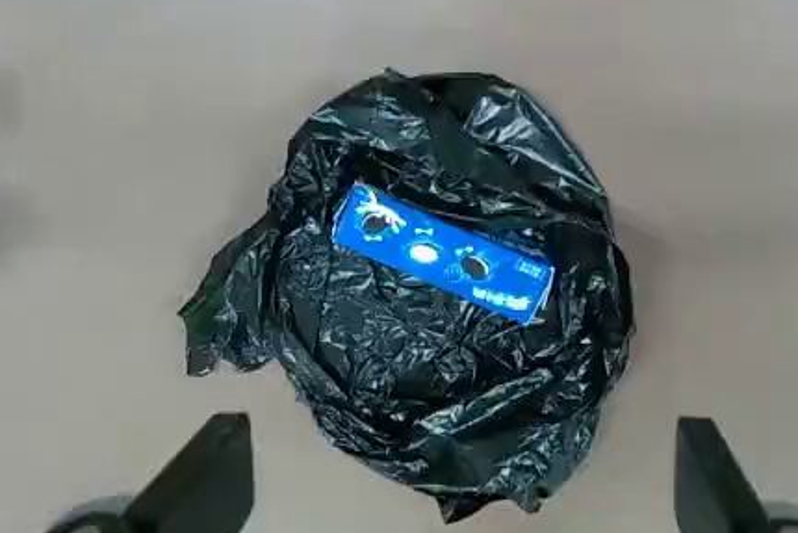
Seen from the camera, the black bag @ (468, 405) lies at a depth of 65.1 cm.
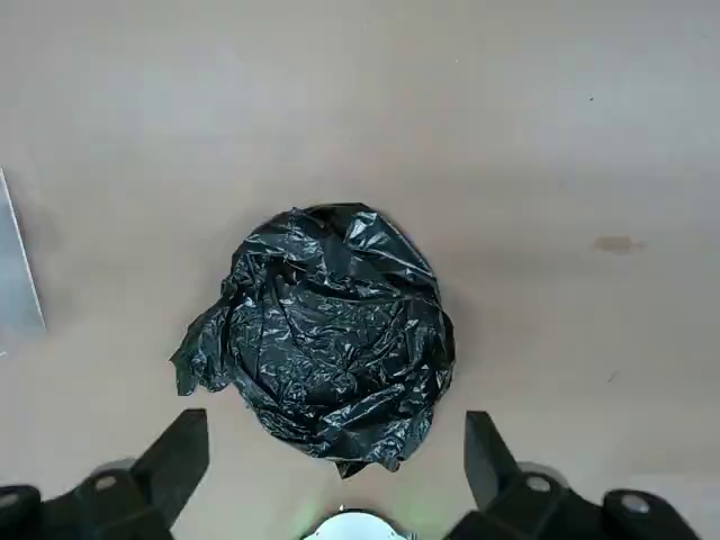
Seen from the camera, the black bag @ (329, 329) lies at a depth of 62.0 cm.
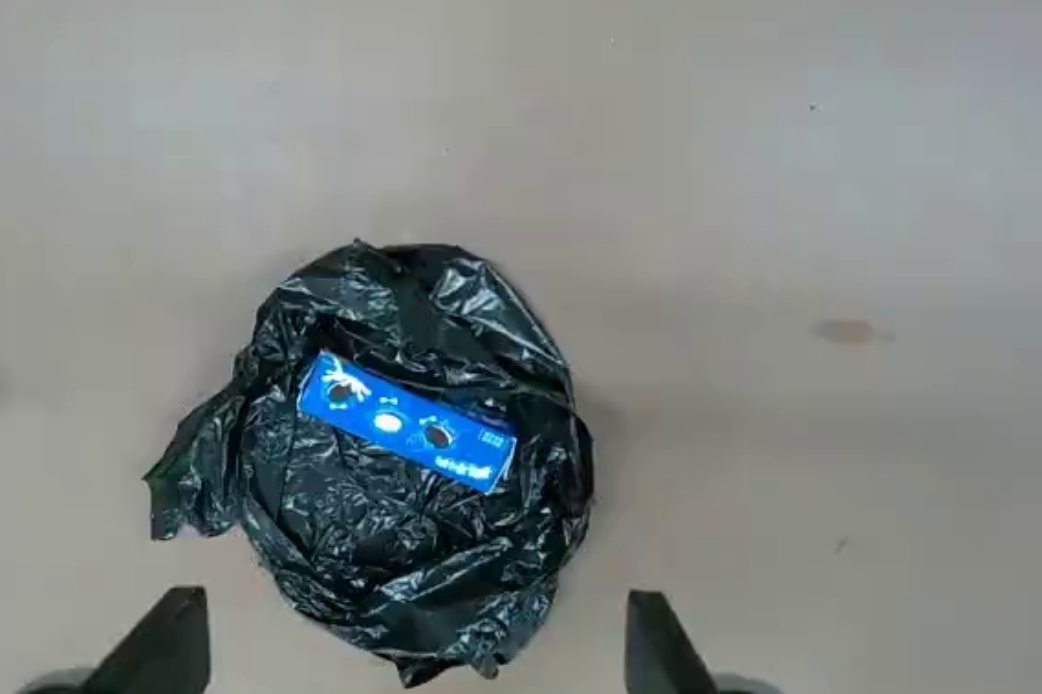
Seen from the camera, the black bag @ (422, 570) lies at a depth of 65.5 cm.
